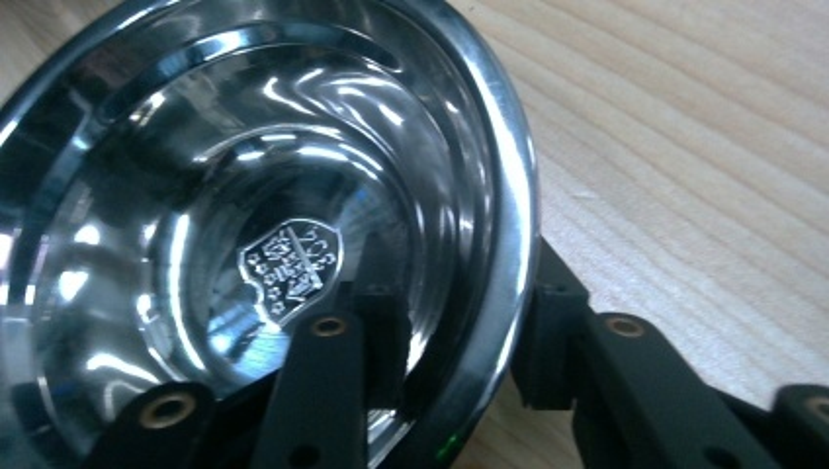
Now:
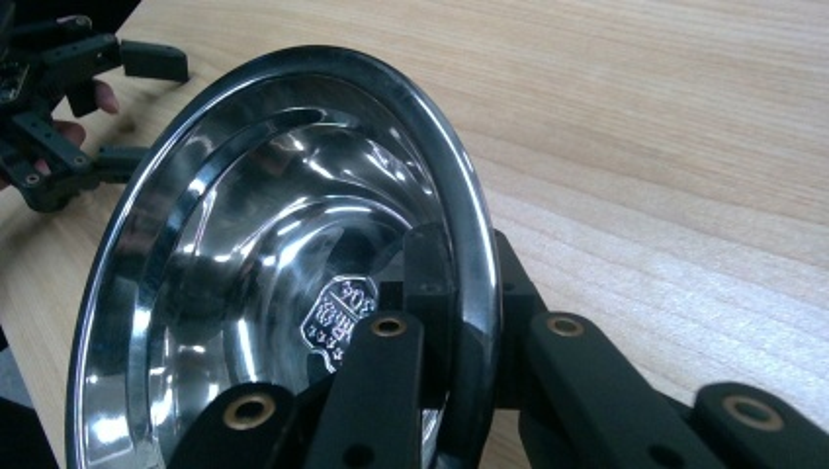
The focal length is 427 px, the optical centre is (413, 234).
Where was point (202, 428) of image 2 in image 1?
on the gripper
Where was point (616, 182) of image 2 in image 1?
out of view
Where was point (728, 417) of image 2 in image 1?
on the gripper
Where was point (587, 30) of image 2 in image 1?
out of view
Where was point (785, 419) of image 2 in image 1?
on the gripper
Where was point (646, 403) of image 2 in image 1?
on the gripper
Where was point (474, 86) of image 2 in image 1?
out of view
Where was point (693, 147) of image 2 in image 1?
out of view
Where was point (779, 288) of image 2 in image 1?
out of view
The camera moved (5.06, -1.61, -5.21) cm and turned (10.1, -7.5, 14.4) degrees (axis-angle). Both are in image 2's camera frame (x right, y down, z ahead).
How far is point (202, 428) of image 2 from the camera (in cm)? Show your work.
In image 1: it moves with the camera, so can't triangulate
Estimated depth ≈ 5.3 cm
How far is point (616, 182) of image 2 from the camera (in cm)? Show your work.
In image 1: out of view, so can't triangulate
Estimated depth ≈ 14.6 cm
